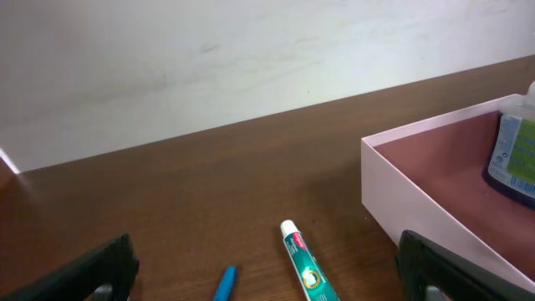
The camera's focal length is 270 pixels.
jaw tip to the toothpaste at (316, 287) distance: 7in
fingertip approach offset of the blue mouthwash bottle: 7in
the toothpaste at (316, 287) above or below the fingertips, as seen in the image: below
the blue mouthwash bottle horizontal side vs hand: right
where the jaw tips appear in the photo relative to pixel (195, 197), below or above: below
